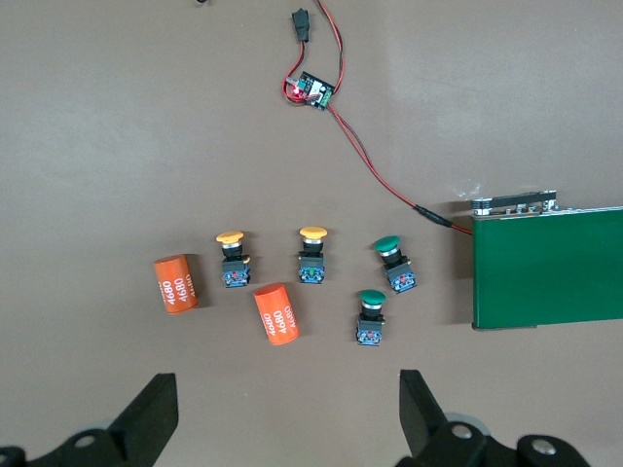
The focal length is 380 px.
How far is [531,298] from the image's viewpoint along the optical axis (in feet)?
1.61

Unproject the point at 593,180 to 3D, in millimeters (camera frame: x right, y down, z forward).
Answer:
(395, -81, 530)

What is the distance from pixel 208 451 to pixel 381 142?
1.903ft

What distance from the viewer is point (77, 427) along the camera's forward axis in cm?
63.8

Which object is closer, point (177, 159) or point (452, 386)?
point (177, 159)

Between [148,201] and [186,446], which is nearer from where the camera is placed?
[148,201]

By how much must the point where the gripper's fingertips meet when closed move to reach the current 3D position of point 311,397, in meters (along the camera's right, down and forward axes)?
(0.005, 0.198, 0.448)

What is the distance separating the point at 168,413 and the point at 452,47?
543 mm

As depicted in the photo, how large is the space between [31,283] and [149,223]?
22.0 centimetres

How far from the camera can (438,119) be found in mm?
523

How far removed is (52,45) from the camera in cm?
52.1

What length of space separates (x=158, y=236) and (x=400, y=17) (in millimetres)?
464

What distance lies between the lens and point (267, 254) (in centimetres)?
57.1

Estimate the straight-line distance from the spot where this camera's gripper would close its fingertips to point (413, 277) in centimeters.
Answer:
40.8

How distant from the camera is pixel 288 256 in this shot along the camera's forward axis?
57.1 cm

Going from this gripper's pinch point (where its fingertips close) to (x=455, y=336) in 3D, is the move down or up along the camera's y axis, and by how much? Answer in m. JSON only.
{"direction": "down", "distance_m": 0.090}

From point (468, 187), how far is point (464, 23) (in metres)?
0.22

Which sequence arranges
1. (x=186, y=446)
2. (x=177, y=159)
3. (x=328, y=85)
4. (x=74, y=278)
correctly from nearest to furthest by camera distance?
1. (x=328, y=85)
2. (x=177, y=159)
3. (x=74, y=278)
4. (x=186, y=446)

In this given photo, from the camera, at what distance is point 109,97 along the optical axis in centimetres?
53.3

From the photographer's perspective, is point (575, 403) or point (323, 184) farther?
point (575, 403)

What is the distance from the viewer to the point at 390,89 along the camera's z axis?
51.8 centimetres

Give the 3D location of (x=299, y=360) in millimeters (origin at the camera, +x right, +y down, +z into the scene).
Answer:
(-24, 196, 602)

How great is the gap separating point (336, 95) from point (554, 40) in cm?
29.8

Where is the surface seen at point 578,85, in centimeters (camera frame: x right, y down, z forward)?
(35.9, -20.7, 50.7)

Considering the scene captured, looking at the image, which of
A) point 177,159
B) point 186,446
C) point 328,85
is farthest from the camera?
point 186,446

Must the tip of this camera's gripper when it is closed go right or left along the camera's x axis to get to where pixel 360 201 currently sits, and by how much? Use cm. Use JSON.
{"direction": "right", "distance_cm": 7.7}

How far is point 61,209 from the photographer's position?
22.30 inches
